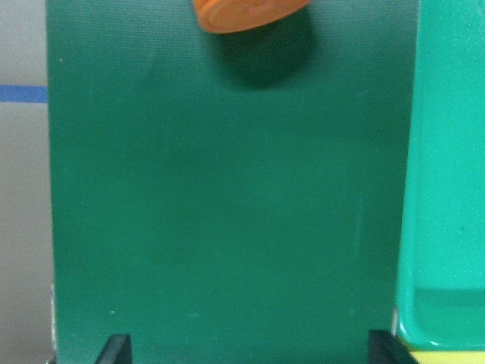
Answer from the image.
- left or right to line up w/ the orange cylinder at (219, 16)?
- left
